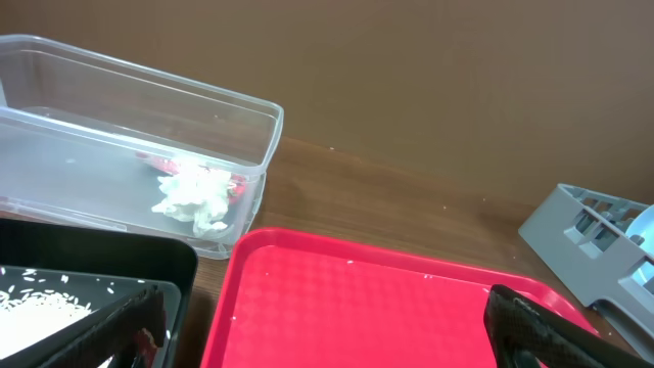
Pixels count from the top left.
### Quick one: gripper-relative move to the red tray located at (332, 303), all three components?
5 mm right, 167 mm down and 162 mm forward.

